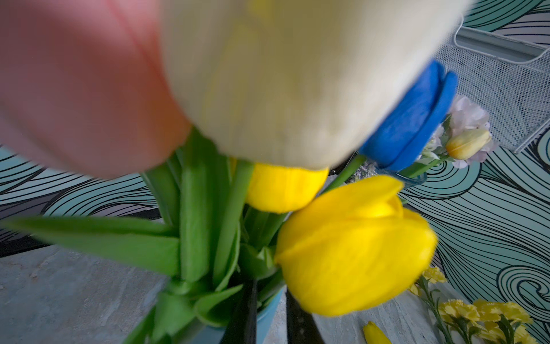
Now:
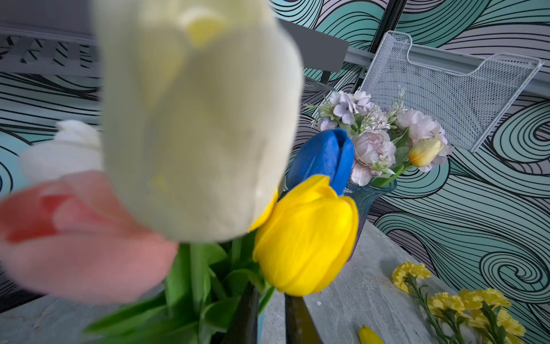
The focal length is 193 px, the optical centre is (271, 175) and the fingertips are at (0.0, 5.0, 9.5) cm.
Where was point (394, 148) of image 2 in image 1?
[441, 129]
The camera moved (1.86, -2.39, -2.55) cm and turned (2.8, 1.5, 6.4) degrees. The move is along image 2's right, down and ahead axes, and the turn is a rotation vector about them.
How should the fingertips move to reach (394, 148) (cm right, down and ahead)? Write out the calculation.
In image 1: (441, 129)
Lens distortion: small
Without the rotation = (441, 129) rotated by (-2.8, -1.5, -6.4) degrees = (425, 122)
Shift in x = 425 − 394 = 31 px
Pixels from centre = 425 − 271 = 154 px
Depth = (focal length × move right − pixels from centre × move ahead) ÷ shift = (193 × 1.86 − 154 × (-2.55)) ÷ 31 = (358.98 − (-392.7)) ÷ 31 = 751.68 ÷ 31 = 24.2 cm
Right of the camera = (x − centre x) × depth ÷ focal length = (394 − 271) × 24.2 ÷ 193 = 15.4 cm
Down from the camera = (y − centre y) × depth ÷ focal length = (148 − 175) × 24.2 ÷ 193 = -3.4 cm
From the fingertips = (right, down, depth) − fingertips = (15.4, -3.4, 24.2) − (0.0, 5.0, 9.5) = (15.4, -8.4, 14.7) cm
Is that point where the fingertips would close? no
